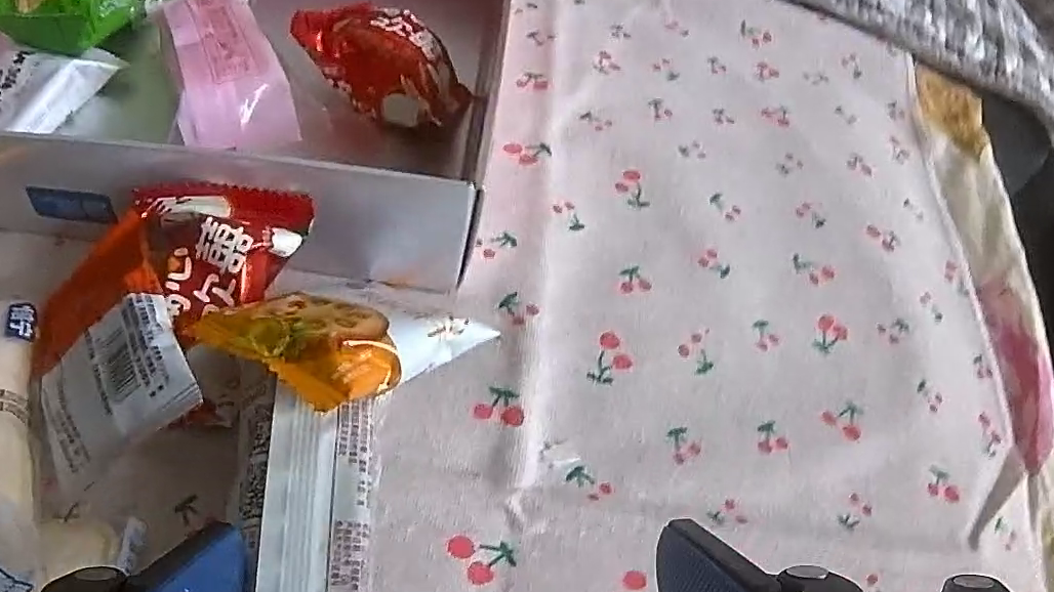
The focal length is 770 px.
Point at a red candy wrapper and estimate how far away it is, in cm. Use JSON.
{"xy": [386, 58], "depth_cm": 25.1}
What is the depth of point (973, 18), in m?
0.344
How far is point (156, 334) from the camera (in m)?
0.177
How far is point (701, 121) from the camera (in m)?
0.304
